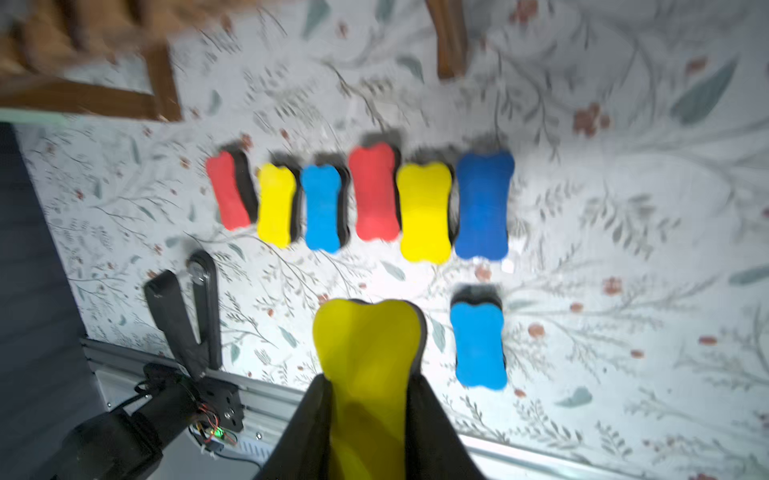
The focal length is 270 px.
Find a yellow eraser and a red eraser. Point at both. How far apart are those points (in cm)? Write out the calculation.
Yellow eraser: at (423, 182), depth ≈ 19.4 cm
Red eraser: at (372, 162), depth ≈ 20.3 cm
Gap in the image plane ≈ 3.9 cm
Depth gap = 20.3 - 19.4 = 0.9 cm
Total distance = sqrt(gap in the image plane^2 + depth gap^2) = sqrt(3.9^2 + 0.9^2) = 4.0 cm
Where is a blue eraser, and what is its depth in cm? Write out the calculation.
Position in the image: (484, 174)
Opposite edges: (483, 256), (485, 156)
Size in pixels = sqrt((485 - 483)^2 + (256 - 156)^2) = 100 px
Real size ≈ 6.4 cm
Distance from the camera = focal length * real size / size in pixels = 270 * 6.4 / 100 = 17.3 cm
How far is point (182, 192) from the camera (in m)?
0.316
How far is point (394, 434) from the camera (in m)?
0.078
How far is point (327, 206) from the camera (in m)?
0.228
